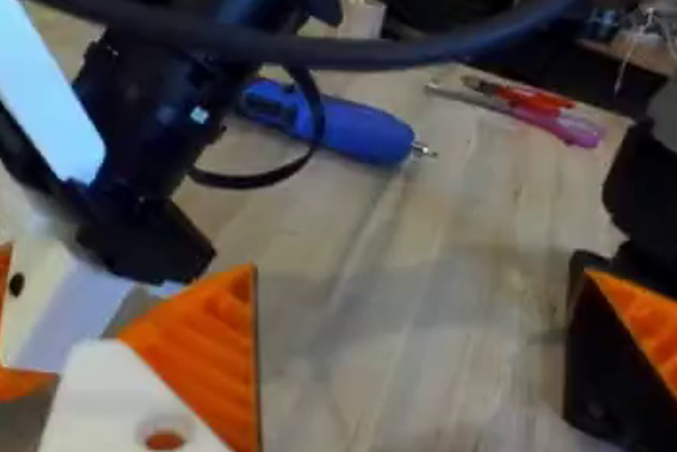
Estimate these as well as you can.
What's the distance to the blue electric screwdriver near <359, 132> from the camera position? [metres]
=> 0.604 meters
